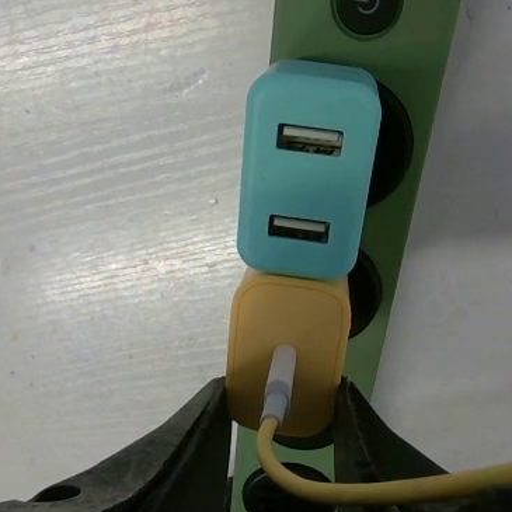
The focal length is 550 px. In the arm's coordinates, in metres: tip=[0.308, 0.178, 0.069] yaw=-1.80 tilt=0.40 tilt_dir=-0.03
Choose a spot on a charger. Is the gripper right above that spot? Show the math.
Charger: at (309, 169)
Spot straight below the gripper: (281, 391)
Error right in the image ~ 0.008 m
Error up in the image ~ 0.060 m
Image right, in the arm's axes = (cos(yaw), sin(yaw)) = (cos(-1.80), sin(-1.80)) = (-0.227, -0.974)
Image up, in the arm's axes = (-sin(yaw), cos(yaw)) = (0.974, -0.227)
Move = error right * image right + error up * image up = 0.008 * (-0.227, -0.974) + 0.060 * (0.974, -0.227) = (0.057, -0.021) m
Target = tip + move = (0.308, 0.178) + (0.057, -0.021) = (0.365, 0.157) m
Length of the move = sqrt(0.057**2 + (-0.021)**2) = 0.061 m
Lined up (within 0.02 m)? 0.061 >= 0.02, so no
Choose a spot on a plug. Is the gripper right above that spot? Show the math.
Plug: at (288, 356)
Spot straight below the gripper: (281, 391)
Error right in the image ~ 0.003 m
Error up in the image ~ 0.018 m
Image right, in the arm's axes = (cos(yaw), sin(yaw)) = (cos(-1.80), sin(-1.80)) = (-0.227, -0.974)
Image up, in the arm's axes = (-sin(yaw), cos(yaw)) = (0.974, -0.227)
Move = error right * image right + error up * image up = 0.003 * (-0.227, -0.974) + 0.018 * (0.974, -0.227) = (0.017, -0.007) m
Target = tip + move = (0.308, 0.178) + (0.017, -0.007) = (0.325, 0.171) m
Length of the move = sqrt(0.017**2 + (-0.007)**2) = 0.018 m
Lined up (within 0.02 m)? 0.018 < 0.02, so yes
